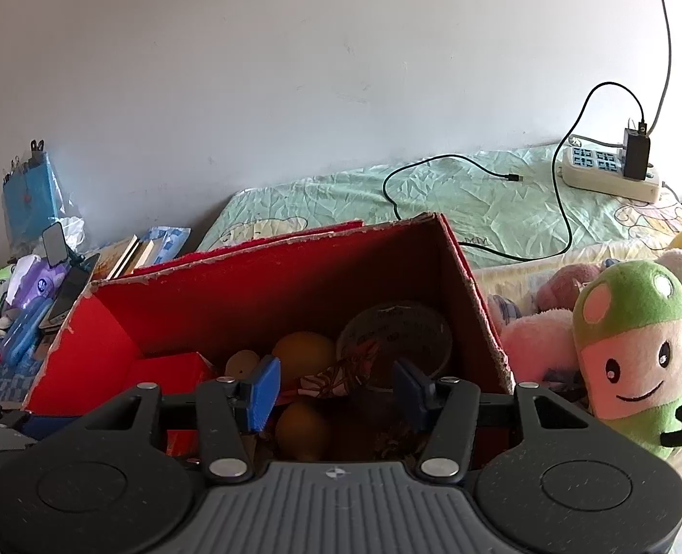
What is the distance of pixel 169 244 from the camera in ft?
1.991

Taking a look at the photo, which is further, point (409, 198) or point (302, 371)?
point (409, 198)

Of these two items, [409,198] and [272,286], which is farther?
[409,198]

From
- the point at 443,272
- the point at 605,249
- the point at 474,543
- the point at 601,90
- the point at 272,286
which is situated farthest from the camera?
the point at 601,90

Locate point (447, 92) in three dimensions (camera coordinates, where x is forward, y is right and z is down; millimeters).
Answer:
(532, 180, -310)

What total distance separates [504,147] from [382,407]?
552 millimetres

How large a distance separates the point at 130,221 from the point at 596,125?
3.317ft

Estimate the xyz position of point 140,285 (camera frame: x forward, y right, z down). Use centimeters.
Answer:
(26.2, -16.3, 0.8)

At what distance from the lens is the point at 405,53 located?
49.7cm

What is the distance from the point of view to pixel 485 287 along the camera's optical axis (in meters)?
0.339

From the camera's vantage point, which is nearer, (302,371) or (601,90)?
(302,371)

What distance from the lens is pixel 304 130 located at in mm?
594

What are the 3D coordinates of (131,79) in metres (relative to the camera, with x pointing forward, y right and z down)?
(0.526, -0.397, -0.376)

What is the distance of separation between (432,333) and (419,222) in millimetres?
85

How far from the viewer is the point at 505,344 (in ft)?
0.756

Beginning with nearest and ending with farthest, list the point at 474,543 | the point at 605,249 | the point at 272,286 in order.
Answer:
1. the point at 474,543
2. the point at 272,286
3. the point at 605,249

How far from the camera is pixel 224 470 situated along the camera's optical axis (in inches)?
2.16

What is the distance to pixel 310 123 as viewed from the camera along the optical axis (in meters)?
0.586

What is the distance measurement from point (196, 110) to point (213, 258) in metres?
0.469

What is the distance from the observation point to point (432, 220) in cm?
22.7

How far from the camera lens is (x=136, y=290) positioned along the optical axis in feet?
0.869

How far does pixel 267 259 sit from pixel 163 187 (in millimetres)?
561
